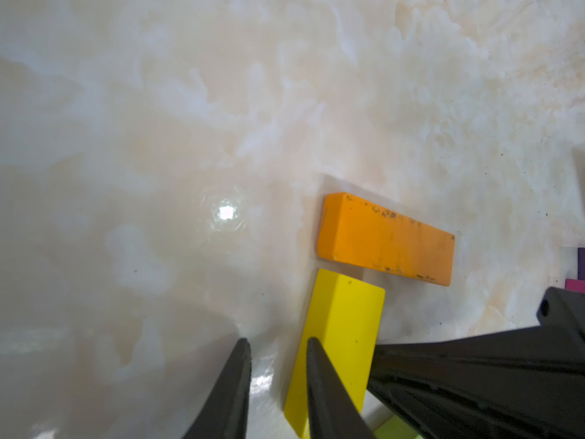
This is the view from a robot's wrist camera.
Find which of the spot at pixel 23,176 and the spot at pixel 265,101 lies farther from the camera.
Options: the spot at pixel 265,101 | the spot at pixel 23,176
the spot at pixel 265,101
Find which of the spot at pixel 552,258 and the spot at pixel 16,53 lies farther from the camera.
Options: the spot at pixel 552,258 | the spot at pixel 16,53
the spot at pixel 552,258
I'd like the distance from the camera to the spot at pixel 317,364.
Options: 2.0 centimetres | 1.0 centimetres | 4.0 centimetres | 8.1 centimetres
8.1 centimetres
